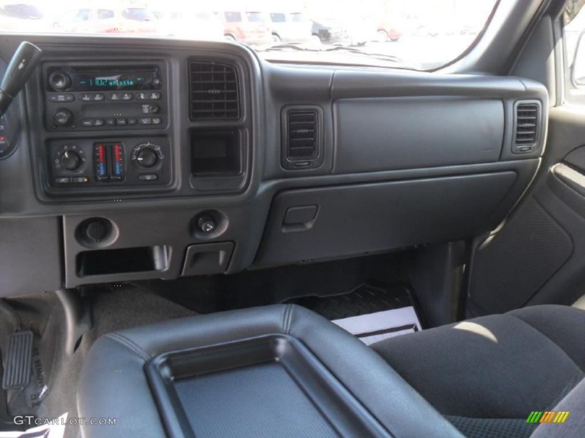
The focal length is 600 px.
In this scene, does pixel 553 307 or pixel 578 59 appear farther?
pixel 578 59

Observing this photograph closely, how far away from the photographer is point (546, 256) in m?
2.25

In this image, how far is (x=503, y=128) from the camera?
2.17 m

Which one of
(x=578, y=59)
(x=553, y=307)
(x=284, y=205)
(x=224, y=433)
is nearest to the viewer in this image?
(x=224, y=433)

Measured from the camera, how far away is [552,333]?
5.04ft

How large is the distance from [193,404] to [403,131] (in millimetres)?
1177

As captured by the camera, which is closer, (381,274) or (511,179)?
(511,179)

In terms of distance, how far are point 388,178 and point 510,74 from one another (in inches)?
31.5

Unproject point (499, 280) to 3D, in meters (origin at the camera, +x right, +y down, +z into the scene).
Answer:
(0.84, 0.25, 2.43)

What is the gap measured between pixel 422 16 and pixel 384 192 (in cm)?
75

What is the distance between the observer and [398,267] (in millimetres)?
2746

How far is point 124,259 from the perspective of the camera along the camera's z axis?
1.90m

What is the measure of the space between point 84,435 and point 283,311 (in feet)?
1.85

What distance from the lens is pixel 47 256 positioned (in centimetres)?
172

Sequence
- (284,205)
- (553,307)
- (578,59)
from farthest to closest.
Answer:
(578,59) > (284,205) > (553,307)

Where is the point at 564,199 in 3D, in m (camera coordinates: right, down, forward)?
(1.00, -0.07, 2.20)

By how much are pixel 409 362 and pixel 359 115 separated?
2.77 feet

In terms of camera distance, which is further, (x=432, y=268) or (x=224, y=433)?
(x=432, y=268)

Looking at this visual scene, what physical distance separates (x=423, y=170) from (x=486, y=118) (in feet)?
1.02

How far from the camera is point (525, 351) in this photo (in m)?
1.47

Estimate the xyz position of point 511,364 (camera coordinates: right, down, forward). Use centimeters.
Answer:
(52, 35, 142)

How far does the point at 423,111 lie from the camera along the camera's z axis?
2016 millimetres

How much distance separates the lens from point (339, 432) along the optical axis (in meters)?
1.12
